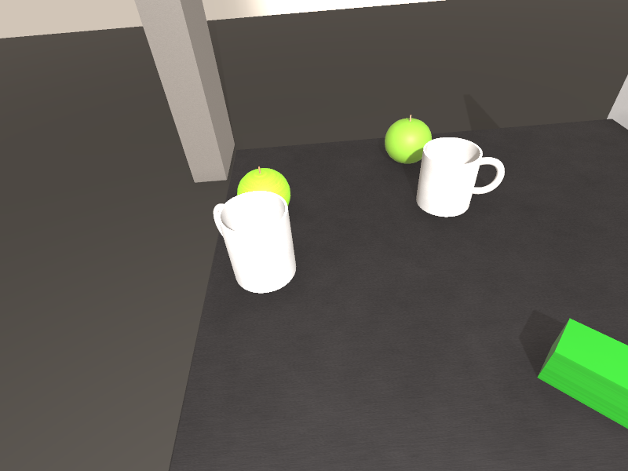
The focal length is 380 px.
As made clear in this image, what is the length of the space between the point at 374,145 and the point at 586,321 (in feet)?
1.430

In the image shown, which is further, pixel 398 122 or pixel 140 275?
pixel 140 275

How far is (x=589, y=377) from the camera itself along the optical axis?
0.319 meters

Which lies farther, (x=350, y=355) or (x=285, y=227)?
(x=285, y=227)

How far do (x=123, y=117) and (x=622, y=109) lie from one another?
2567 millimetres

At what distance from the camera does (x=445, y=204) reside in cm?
52.7

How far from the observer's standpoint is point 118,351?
3.765ft

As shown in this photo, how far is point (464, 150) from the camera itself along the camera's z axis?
21.23 inches

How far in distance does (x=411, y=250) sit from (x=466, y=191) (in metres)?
0.116

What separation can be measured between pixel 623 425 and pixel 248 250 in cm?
37.5

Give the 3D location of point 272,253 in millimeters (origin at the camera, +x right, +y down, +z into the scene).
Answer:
(-46, 20, 421)

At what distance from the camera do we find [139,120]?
2.397 meters

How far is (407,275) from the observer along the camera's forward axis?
1.521 ft

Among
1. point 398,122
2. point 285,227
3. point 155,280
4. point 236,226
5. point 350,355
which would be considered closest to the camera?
point 350,355

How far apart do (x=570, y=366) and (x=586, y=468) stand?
7.7 centimetres

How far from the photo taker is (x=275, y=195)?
444 mm

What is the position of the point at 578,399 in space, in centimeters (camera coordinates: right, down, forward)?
(23.8, 14.8, 34.1)

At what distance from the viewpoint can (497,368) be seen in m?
0.369

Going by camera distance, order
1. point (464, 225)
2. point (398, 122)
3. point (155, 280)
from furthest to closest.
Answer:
point (155, 280)
point (398, 122)
point (464, 225)

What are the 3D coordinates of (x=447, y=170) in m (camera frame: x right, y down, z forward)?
(0.173, -0.084, 0.493)

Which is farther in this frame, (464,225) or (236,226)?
(464,225)

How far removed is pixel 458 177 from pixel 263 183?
25.9 cm

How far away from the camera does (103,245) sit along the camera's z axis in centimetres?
151.8
